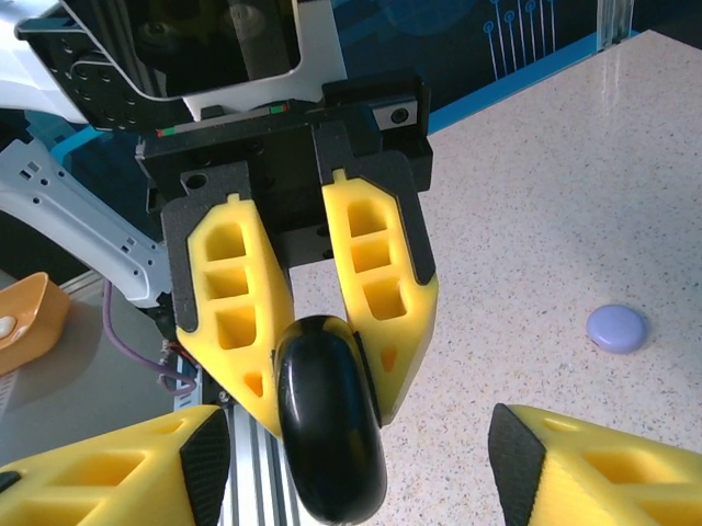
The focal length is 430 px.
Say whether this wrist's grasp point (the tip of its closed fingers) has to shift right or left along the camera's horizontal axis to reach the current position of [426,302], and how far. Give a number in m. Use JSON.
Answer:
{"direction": "right", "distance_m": 0.017}

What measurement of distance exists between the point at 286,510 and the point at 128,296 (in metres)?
0.283

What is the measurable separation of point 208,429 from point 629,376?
423 millimetres

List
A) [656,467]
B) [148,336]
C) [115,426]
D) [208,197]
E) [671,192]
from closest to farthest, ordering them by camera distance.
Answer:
[656,467] < [208,197] < [671,192] < [115,426] < [148,336]

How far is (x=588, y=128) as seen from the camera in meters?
0.604

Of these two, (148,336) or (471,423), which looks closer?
(471,423)

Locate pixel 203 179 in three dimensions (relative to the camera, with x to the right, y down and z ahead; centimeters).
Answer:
(-4.4, -2.6, 12.7)

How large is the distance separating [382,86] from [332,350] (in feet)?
0.295

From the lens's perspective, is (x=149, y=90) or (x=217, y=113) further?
(x=217, y=113)

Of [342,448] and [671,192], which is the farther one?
[671,192]

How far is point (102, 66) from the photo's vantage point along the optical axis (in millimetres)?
204

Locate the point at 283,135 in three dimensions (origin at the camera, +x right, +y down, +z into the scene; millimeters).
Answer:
(-21, -40, 128)

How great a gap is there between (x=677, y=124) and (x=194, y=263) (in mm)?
661

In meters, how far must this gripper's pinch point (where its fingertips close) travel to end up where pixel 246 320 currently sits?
0.041

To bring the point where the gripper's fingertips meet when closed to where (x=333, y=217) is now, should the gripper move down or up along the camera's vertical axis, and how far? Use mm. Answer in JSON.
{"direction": "up", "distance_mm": 48}

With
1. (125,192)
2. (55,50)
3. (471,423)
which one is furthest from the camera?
(125,192)

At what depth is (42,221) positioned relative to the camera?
39.6 centimetres

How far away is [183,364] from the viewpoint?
1.967 ft

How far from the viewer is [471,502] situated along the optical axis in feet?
1.230

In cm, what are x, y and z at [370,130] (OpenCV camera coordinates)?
(0.5, -4.0, 12.5)

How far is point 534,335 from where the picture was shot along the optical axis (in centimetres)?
44.7

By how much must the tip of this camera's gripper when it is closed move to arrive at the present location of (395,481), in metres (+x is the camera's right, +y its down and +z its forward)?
(0.040, 0.171, 0.316)

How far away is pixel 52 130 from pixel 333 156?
28.62 inches

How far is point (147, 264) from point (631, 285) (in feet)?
1.694

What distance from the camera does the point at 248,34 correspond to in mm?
94

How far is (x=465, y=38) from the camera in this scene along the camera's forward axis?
71.3 centimetres

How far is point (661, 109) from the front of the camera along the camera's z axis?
0.576 metres
